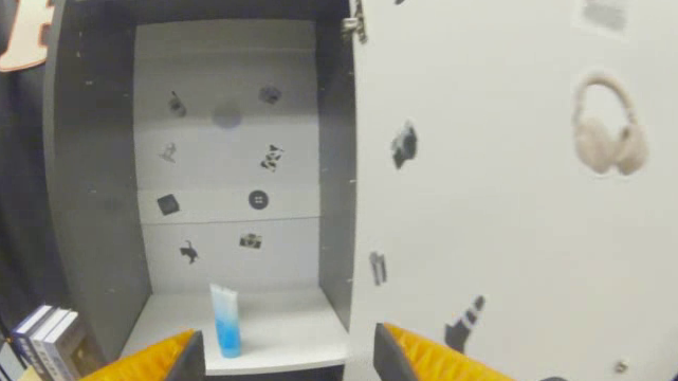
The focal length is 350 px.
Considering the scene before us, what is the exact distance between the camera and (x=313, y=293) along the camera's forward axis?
0.63 meters

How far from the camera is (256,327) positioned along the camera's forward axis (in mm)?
503

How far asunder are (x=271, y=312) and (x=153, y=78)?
0.54 m

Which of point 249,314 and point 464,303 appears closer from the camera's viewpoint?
point 464,303

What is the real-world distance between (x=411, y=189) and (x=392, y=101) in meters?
0.10

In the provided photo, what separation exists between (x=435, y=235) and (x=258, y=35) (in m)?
0.55

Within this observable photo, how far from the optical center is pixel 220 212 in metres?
0.62

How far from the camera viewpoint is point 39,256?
0.59 meters

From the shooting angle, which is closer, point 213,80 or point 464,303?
point 464,303

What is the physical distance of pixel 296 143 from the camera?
0.64 meters

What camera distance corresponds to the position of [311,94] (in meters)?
0.63

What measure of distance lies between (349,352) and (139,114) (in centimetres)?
58.1

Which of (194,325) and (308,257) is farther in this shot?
(308,257)

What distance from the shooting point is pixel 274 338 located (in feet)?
1.56

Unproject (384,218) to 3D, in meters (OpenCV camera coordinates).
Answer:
(0.045, 0.031, 0.338)

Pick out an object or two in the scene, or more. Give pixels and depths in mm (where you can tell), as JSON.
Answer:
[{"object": "blue tube", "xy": [225, 321], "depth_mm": 414}, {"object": "cabinet door", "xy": [514, 228]}]

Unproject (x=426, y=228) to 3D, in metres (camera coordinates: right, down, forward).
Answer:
(0.072, 0.034, 0.275)

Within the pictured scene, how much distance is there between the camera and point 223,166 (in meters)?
0.61
